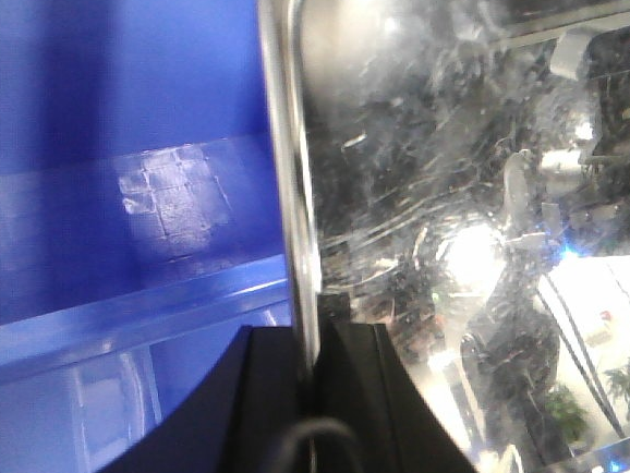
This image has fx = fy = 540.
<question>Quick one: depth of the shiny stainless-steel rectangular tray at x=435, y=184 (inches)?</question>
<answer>Roughly 6.2 inches.</answer>
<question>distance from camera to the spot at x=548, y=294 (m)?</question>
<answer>0.190 meters.</answer>
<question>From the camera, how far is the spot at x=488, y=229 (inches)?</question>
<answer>6.7 inches from the camera.</answer>
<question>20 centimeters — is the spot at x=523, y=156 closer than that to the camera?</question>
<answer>Yes.</answer>
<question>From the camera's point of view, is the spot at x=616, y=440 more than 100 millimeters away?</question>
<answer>Yes.</answer>
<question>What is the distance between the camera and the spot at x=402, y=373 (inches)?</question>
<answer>About 3.7 inches from the camera.</answer>
